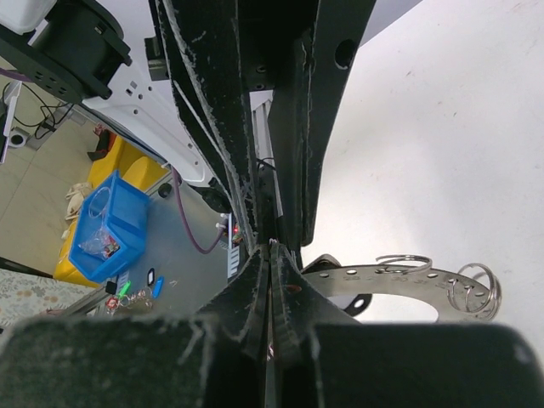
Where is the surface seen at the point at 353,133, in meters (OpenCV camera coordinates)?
(0.133, -0.116, 0.601)

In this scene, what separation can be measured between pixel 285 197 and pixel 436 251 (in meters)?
0.32

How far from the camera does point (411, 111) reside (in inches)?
21.21

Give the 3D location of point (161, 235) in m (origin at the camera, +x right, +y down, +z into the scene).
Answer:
(-0.260, 0.073, 0.859)

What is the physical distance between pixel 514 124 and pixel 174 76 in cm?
42.8

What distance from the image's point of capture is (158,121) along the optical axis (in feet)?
1.61

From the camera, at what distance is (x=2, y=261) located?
92.81 inches

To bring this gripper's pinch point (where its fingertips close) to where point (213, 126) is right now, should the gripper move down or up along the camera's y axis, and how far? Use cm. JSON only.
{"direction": "up", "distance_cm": 4.5}

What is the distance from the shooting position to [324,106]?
0.13m

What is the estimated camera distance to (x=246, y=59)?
0.14 m

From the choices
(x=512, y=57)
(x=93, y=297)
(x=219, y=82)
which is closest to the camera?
(x=219, y=82)

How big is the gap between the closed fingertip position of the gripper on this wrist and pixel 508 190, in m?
0.35

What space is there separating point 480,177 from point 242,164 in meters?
0.38

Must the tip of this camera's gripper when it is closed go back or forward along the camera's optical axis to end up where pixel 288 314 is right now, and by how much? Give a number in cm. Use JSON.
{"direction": "back", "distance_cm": 7.1}

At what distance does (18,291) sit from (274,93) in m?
2.71

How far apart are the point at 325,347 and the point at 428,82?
1.961 feet

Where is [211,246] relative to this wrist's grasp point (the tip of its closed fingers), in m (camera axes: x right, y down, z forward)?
(-0.114, 0.061, 0.540)

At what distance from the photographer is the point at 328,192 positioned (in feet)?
1.87

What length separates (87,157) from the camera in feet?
10.61

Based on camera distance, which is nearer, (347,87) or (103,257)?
(347,87)

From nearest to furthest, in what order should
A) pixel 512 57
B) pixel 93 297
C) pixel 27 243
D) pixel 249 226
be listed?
1. pixel 249 226
2. pixel 512 57
3. pixel 93 297
4. pixel 27 243

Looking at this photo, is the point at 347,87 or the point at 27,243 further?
the point at 27,243

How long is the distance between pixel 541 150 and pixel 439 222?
127mm

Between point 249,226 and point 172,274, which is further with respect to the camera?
point 172,274

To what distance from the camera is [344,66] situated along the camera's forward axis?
0.12m

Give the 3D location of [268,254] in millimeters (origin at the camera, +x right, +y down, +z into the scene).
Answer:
(-1, 18, 129)

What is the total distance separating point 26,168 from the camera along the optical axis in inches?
108.10
